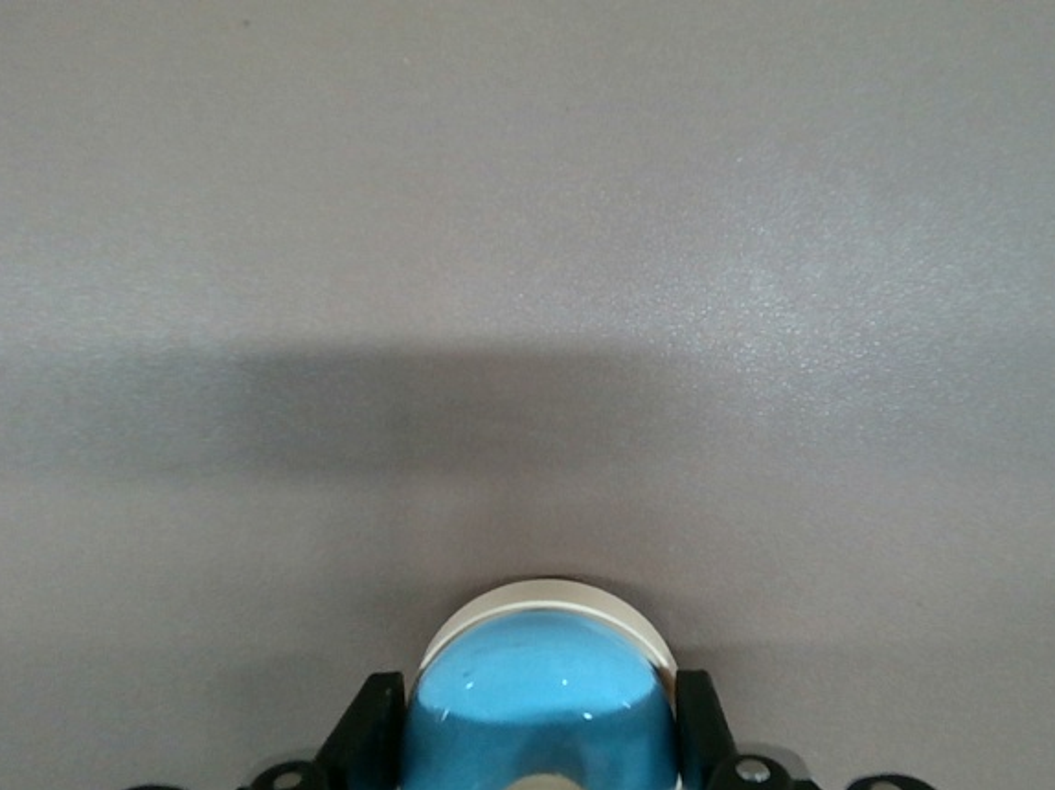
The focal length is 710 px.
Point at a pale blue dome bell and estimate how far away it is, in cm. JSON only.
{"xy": [537, 761], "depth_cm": 12.8}
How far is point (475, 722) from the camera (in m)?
0.131
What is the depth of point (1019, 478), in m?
0.162
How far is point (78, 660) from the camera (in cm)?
16.9
